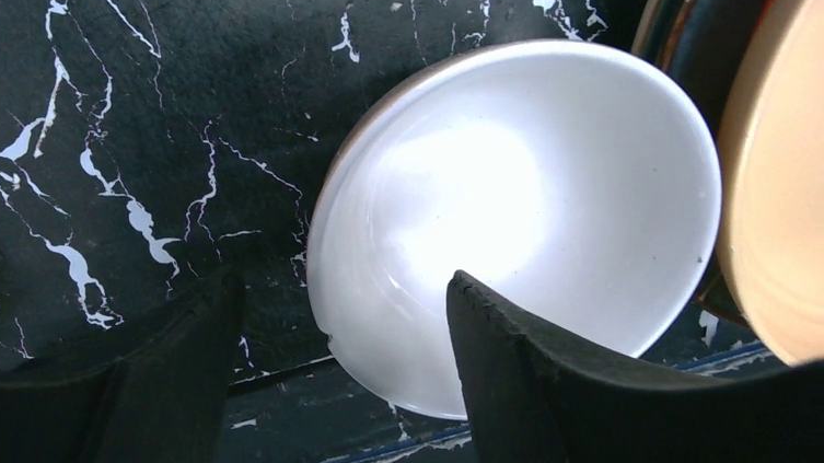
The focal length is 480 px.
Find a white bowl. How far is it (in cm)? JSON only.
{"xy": [522, 173], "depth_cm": 15.6}
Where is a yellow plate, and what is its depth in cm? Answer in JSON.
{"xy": [787, 169], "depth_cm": 15.4}
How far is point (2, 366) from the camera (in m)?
0.202
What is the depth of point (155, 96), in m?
0.162
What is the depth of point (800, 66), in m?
0.139
